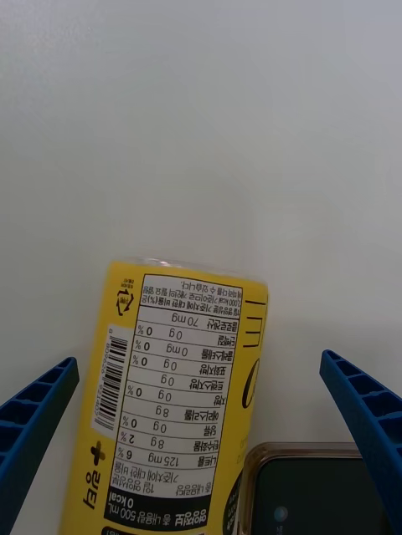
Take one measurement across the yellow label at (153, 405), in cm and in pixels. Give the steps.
Physical size: about 5.7 cm
Endpoints: (84, 395), (250, 421)
Size in pixels = sqrt((250 - 84)^2 + (421 - 395)^2) = 168 px
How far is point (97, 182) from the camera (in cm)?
15.9
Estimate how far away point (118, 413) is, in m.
0.098
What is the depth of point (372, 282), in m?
0.185
